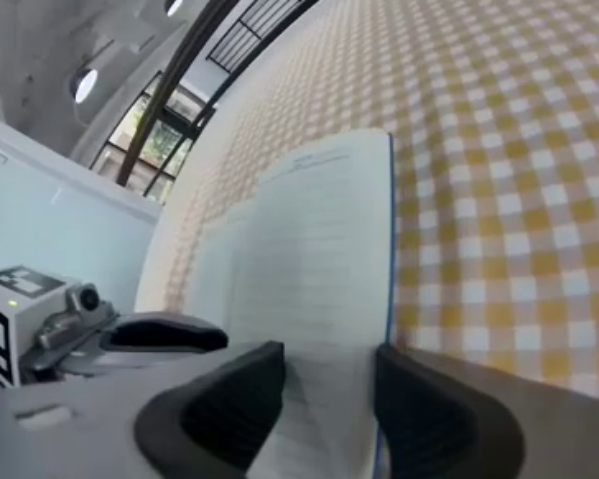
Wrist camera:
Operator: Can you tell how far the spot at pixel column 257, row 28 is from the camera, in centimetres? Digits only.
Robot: 554.8
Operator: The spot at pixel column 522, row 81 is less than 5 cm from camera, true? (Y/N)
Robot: N
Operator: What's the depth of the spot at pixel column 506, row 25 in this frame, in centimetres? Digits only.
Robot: 10.3
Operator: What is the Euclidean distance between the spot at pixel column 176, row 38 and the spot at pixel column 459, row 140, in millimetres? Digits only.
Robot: 8534
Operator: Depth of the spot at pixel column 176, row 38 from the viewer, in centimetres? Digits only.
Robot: 544.9
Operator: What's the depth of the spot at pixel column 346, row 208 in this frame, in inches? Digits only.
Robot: 6.2
